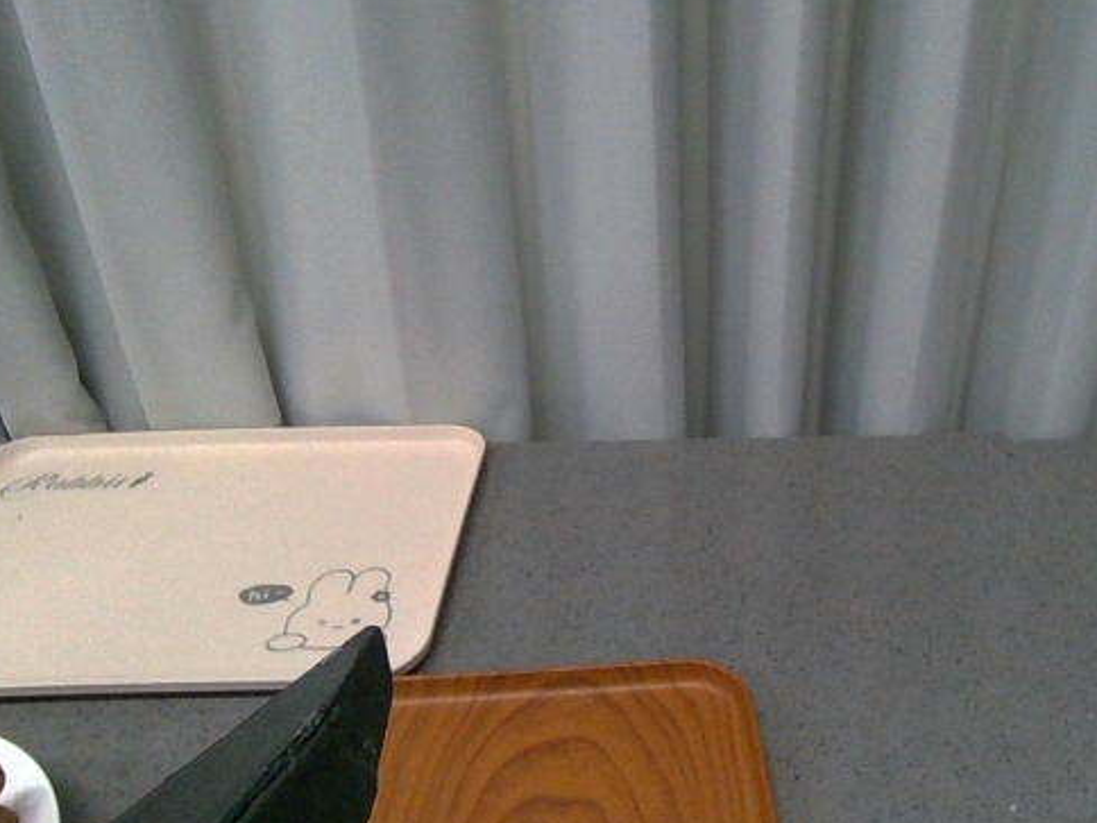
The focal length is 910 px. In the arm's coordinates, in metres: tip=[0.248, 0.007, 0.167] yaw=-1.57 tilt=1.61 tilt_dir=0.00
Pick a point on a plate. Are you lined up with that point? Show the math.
Plate: at (26, 776)
Spot straight below the gripper: below the image
Gap right in the image ≈ -0.307 m
Gap up in the image ≈ 0.210 m
Image right, in the arm's axes = (cos(yaw), sin(yaw)) = (cos(-1.57), sin(-1.57)) = (0.001, -1.000)
Image up, in the arm's axes = (-sin(yaw), cos(yaw)) = (1.000, 0.001)
Move = gap right * image right + gap up * image up = -0.307 * (0.001, -1.000) + 0.210 * (1.000, 0.001) = (0.210, 0.307) m
New position = tip + move = (0.248, 0.007) + (0.210, 0.307) = (0.458, 0.314) m
Length of the move = sqrt(0.210^2 + 0.307^2) = 0.372 m
Lined up (within 0.02 m)? 0.372 >= 0.02, so no
